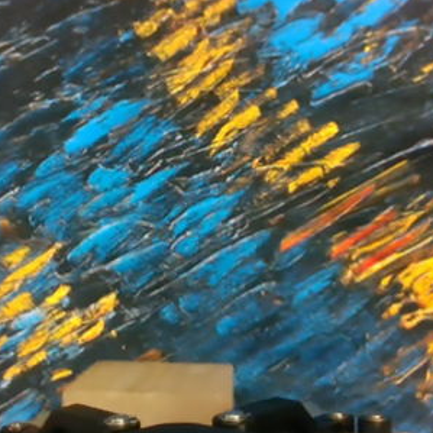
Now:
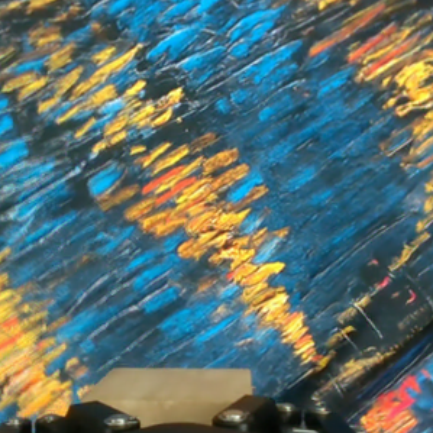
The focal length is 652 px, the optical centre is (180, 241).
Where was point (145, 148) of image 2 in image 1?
[71, 375]
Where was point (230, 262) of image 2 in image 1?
out of view
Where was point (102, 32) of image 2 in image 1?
[12, 233]
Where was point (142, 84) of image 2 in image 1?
[65, 294]
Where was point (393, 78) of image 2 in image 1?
[394, 275]
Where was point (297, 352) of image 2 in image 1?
out of view
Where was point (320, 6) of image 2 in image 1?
[288, 187]
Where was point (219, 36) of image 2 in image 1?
[159, 231]
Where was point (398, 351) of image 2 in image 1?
out of view
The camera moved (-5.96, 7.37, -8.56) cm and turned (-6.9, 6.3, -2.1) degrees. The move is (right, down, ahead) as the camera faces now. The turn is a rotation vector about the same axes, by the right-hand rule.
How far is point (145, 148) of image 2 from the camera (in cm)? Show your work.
Match in image 1: (71, 375)
Lens distortion: small
Without the rotation = (71, 375) rotated by (6.9, -6.3, 2.1) degrees = (-5, 292)
Parallax in x = -5 − 145 = -150 px
Pixels from centre = -5 − 180 = -185 px
Depth = (focal length × move right − pixels from centre × move ahead) ÷ parallax = (652 × (-5.96) − (-185) × (-8.56)) ÷ (-150) = (-3885.92 − 1583.6) ÷ (-150) = -5469.52 ÷ (-150) = 36.5 cm
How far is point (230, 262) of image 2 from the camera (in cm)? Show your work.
Match in image 1: out of view, so can't triangulate
Depth ≈ 37.3 cm
